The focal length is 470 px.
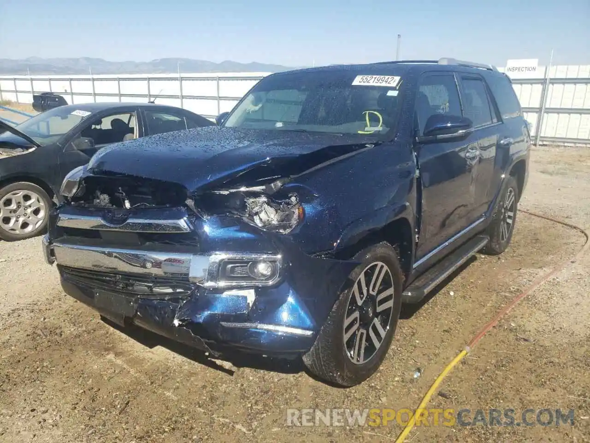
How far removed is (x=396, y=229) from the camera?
3.06 meters

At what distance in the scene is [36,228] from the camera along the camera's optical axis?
5766 mm

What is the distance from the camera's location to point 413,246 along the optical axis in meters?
3.20

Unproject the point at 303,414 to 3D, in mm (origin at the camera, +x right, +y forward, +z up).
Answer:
(51, 2639, -1093)

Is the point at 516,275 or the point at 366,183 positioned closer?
the point at 366,183

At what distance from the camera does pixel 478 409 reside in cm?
268

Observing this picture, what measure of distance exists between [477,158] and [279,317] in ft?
8.91

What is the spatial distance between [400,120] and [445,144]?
524 millimetres

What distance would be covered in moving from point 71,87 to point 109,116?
2327cm

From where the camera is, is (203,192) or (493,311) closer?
(203,192)

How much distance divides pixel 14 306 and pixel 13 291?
0.36 meters

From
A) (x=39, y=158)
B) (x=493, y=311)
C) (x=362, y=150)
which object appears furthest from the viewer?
(x=39, y=158)

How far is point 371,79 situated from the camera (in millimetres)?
3662

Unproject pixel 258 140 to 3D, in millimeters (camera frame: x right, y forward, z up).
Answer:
(-249, 3160, 549)

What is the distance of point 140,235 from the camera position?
8.39 ft

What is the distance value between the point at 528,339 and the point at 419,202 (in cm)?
138

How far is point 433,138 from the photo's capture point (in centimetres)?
342

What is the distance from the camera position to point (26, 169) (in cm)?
558

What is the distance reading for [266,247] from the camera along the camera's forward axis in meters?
2.29

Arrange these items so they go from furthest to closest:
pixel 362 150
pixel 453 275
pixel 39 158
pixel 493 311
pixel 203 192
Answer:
pixel 39 158 → pixel 453 275 → pixel 493 311 → pixel 362 150 → pixel 203 192

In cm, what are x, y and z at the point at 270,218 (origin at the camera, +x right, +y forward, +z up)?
(-12, 239, 2)

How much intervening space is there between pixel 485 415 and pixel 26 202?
18.0ft

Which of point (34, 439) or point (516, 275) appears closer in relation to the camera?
point (34, 439)
